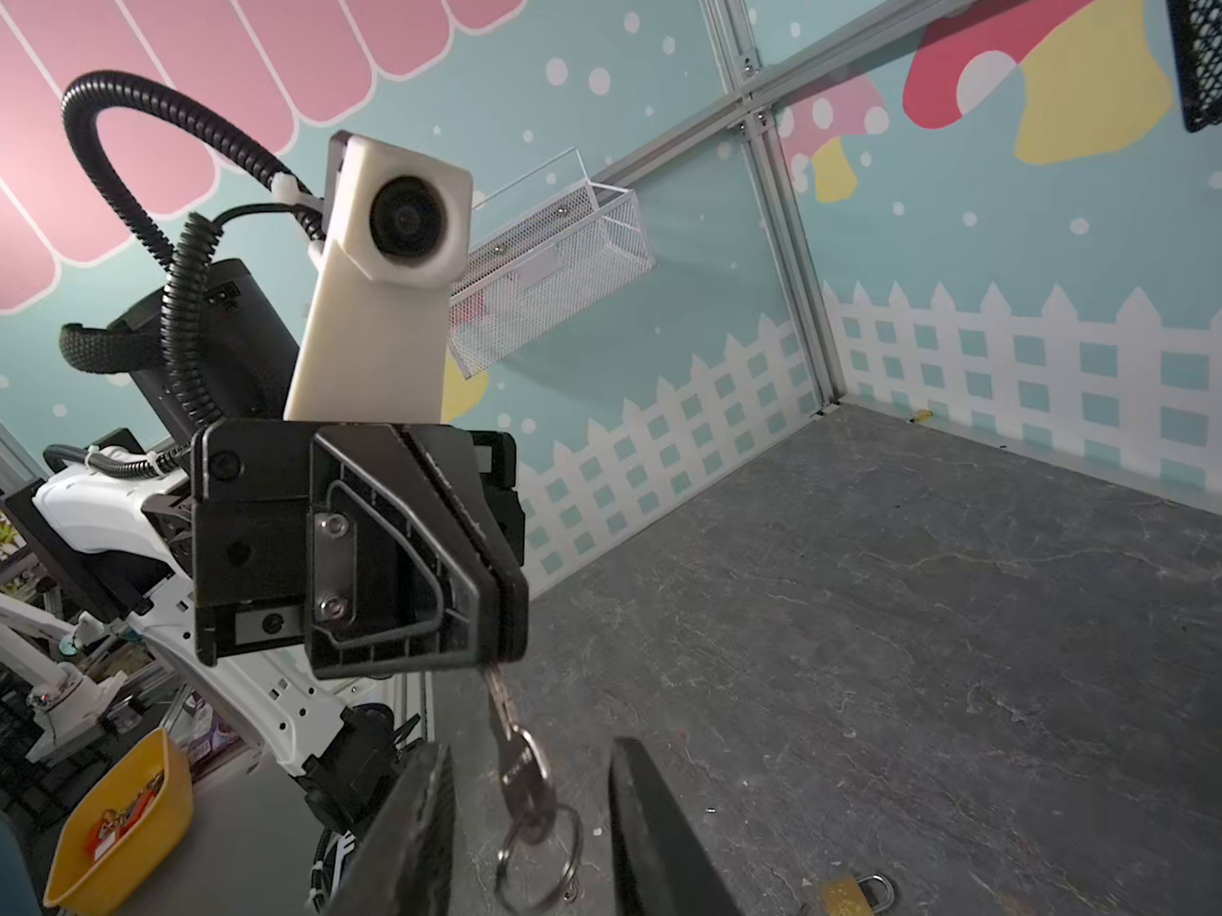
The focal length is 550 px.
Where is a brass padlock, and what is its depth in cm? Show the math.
Location: (851, 910)
Edge pixels: (827, 911), (892, 885)
Span in the image = sqrt((892 - 827)^2 + (911 - 885)^2) = 70 px
True span ≈ 4.6 cm
Depth = focal length * true span / span in the image = 550 * 4.6 / 70 = 36.1 cm
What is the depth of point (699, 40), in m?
0.70
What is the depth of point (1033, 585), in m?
0.46
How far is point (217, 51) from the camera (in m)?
0.61
